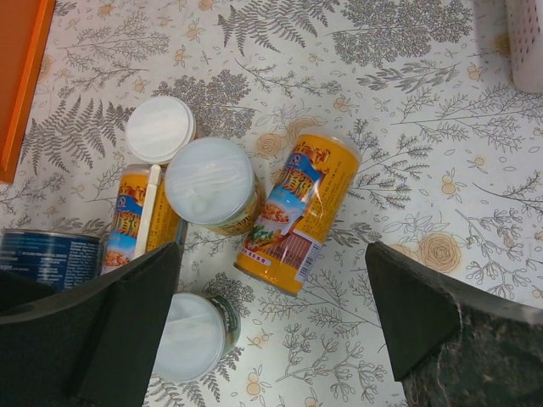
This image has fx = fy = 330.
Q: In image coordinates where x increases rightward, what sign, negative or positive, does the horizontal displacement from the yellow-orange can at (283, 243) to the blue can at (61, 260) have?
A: Negative.
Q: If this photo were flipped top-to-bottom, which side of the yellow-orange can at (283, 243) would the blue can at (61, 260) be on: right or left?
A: Left.
